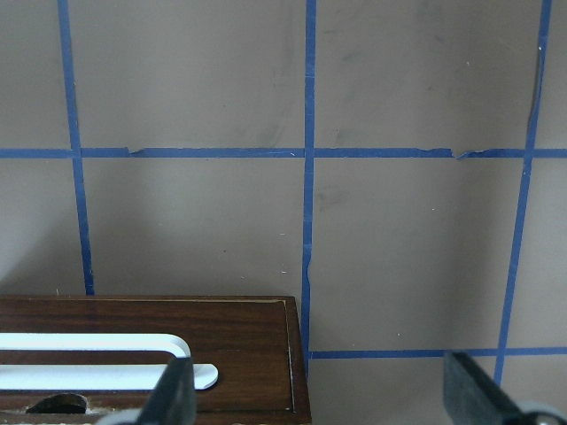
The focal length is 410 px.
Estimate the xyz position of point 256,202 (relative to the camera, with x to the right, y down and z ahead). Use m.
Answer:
(-0.035, -0.008, 0.449)

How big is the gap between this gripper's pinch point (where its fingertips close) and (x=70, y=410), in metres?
0.244

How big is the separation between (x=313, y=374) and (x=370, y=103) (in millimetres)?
325

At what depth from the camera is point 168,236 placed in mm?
455

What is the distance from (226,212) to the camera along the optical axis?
1.479ft

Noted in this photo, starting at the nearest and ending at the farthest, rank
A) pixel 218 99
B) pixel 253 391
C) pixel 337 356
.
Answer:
pixel 253 391 < pixel 218 99 < pixel 337 356

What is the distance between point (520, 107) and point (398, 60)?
0.142m

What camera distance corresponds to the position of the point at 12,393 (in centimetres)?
30.9

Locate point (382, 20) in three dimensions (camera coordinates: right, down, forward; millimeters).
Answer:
(95, -191, 413)

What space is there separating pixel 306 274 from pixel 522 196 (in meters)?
0.256

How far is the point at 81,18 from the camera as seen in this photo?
0.404 metres

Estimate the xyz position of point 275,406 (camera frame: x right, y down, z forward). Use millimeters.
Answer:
(-10, 143, 298)

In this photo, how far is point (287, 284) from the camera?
1.546 feet

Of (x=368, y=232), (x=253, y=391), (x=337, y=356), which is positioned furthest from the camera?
(x=337, y=356)

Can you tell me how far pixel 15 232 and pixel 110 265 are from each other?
107 mm

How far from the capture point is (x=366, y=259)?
0.468 metres

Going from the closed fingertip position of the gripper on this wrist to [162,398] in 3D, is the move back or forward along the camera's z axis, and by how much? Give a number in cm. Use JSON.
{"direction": "back", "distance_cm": 4.4}

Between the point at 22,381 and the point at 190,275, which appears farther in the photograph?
the point at 190,275

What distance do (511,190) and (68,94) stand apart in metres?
0.485

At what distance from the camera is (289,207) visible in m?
0.452

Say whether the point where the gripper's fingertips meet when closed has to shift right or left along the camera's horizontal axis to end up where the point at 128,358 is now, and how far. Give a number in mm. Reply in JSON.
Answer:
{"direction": "left", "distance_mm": 146}

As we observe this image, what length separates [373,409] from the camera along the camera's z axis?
510 millimetres

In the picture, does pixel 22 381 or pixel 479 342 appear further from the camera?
pixel 479 342

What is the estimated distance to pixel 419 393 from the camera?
1.663ft

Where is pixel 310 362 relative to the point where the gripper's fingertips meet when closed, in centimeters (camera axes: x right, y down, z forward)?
(1.6, 12.4, 33.5)

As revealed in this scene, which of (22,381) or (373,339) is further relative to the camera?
(373,339)

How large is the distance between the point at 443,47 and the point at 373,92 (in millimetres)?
84
